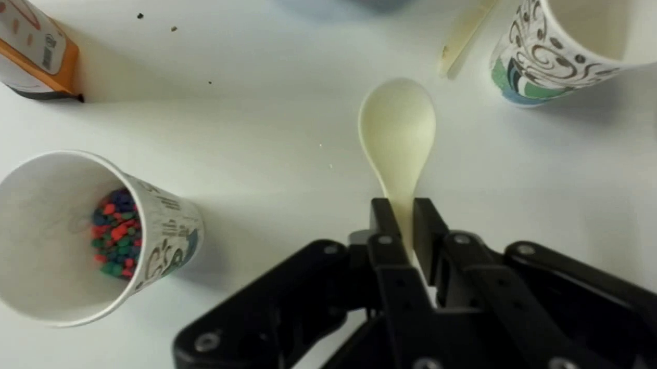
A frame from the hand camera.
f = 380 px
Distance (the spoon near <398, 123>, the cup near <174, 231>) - 14.7 centimetres
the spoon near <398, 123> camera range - 18.4 centimetres
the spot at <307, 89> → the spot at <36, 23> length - 19.7 centimetres
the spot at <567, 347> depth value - 7.3 centimetres
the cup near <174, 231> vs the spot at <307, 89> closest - The cup near <174, 231>
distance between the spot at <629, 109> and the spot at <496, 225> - 13.8 centimetres
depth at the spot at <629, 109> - 29.7 centimetres
